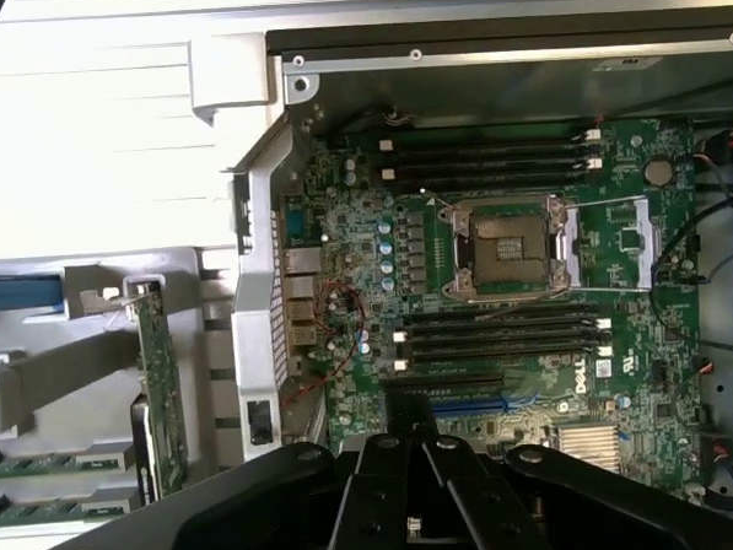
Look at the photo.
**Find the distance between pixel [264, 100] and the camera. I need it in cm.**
approx. 20.4 cm

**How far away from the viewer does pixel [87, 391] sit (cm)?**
approx. 37.5 cm

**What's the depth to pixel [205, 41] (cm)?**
approx. 20.4 cm

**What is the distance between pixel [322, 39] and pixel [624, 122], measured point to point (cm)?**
approx. 26.4 cm

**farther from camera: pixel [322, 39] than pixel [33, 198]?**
no

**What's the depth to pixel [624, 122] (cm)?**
approx. 35.9 cm

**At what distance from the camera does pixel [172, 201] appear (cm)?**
approx. 37.6 cm

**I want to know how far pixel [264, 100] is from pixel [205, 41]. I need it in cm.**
approx. 3.6 cm

